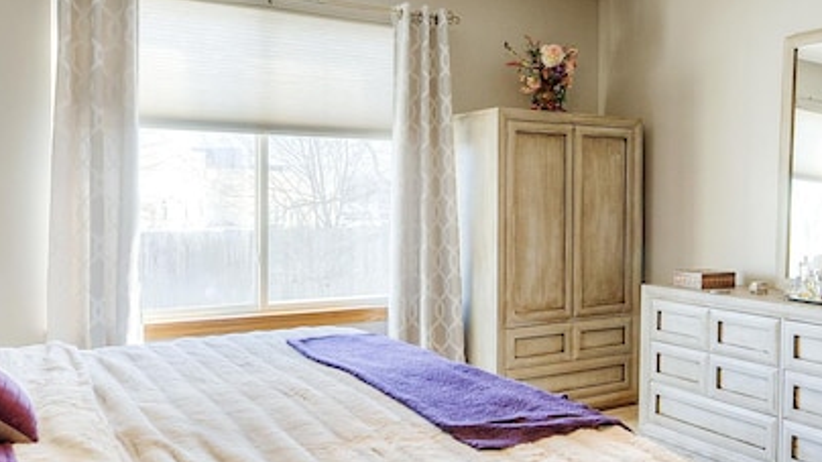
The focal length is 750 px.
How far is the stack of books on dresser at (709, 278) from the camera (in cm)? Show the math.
Edges: (673, 279), (738, 281)
Real size ≈ 34.4 cm
Size in the image = √((738 − 673)² + (281 − 279)²) = 65 px
Depth = focal length × real size ÷ size in the image = 750 × 34.4 ÷ 65 = 396.9 cm
